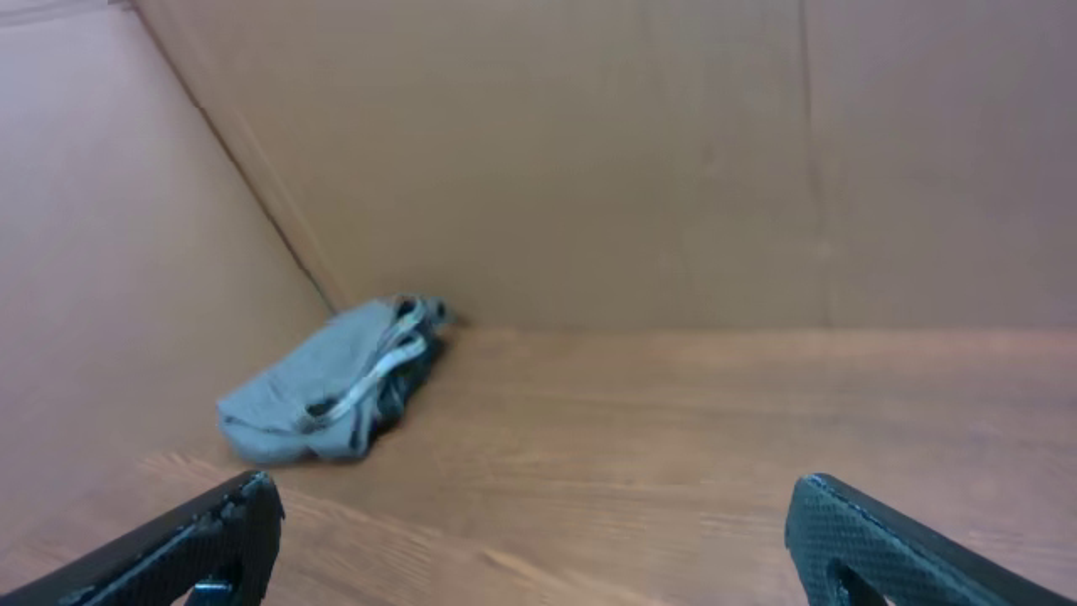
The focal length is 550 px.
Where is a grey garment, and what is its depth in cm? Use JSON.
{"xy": [300, 413], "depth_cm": 67.2}
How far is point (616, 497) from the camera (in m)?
0.488
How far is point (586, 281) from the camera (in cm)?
75.1
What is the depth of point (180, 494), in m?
0.728
